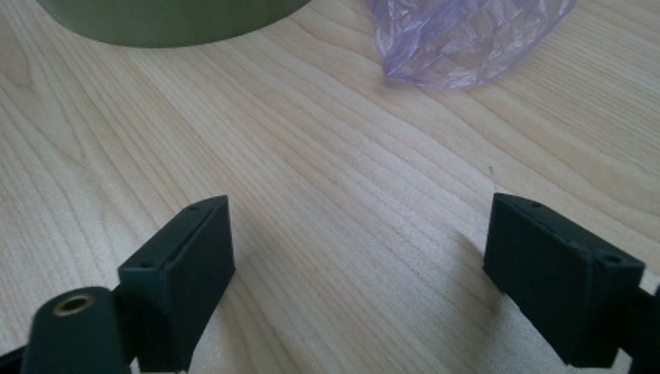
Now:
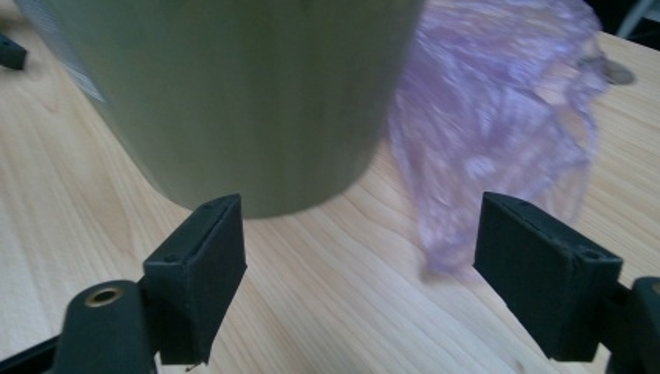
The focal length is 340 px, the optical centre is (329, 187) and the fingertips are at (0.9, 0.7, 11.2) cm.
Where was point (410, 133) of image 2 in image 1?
out of view
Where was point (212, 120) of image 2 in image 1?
out of view
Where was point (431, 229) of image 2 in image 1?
[390, 34]
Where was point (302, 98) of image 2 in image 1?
out of view
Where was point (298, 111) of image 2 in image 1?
out of view
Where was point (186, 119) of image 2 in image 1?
out of view
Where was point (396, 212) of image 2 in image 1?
[352, 30]
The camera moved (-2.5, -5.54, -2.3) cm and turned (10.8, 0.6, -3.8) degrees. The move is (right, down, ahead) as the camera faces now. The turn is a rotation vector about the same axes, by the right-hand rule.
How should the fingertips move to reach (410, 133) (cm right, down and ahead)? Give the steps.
In image 1: out of view, so can't triangulate
Estimated depth ~ 23.7 cm
Right of the camera = (x - centre x) * depth / focal length = (410 - 329) * 23.7 / 340 = 5.6 cm
Down from the camera = (y - centre y) * depth / focal length = (133 - 187) * 23.7 / 340 = -3.8 cm
From the fingertips = (right, down, depth) - fingertips = (5.6, -3.8, 23.7) - (0.9, 0.7, 11.2) = (4.7, -4.5, 12.5) cm
Between the fingers? no
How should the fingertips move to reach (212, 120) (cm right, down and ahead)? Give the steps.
In image 1: out of view, so can't triangulate
Estimated depth ~ 12.9 cm
Right of the camera = (x - centre x) * depth / focal length = (212 - 329) * 12.9 / 340 = -4.4 cm
Down from the camera = (y - centre y) * depth / focal length = (120 - 187) * 12.9 / 340 = -2.5 cm
From the fingertips = (right, down, depth) - fingertips = (-4.4, -2.5, 12.9) - (0.9, 0.7, 11.2) = (-5.3, -3.2, 1.7) cm
Between the fingers? no
